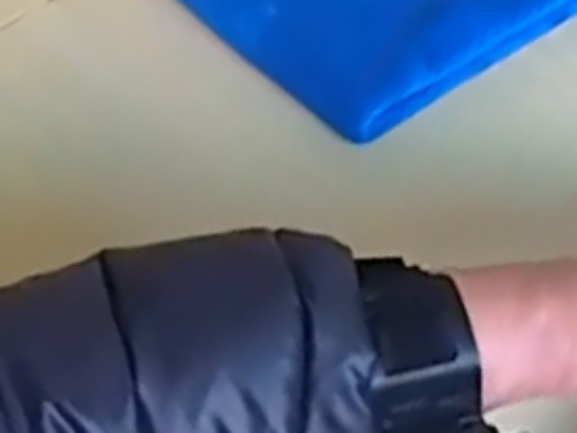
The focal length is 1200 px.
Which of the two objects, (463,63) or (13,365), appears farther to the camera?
(463,63)

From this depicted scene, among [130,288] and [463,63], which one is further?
[463,63]

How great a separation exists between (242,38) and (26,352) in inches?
10.25

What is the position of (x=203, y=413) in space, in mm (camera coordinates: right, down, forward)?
(-22, 51, 314)

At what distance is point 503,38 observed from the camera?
55.0 centimetres

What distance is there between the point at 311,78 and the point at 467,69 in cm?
7.3

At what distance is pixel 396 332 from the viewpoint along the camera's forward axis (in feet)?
1.12

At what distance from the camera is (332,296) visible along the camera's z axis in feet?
1.09

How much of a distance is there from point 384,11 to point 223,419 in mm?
289

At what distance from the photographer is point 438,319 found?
34.3 centimetres

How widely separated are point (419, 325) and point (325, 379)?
0.124 feet

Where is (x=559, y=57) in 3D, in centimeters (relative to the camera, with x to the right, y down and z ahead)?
(13.2, -7.8, 57.8)

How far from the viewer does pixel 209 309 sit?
33.0cm

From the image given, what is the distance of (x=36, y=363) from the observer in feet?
1.06

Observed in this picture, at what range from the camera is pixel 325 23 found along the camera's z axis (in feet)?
1.80

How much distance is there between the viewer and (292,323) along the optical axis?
0.33 metres

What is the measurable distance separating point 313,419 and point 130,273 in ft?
0.22

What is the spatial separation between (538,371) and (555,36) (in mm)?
273

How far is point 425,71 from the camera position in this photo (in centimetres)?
52.9

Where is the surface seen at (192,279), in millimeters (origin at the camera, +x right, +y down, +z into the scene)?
(-27, 18, 339)

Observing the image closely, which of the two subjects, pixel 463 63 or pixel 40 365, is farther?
pixel 463 63
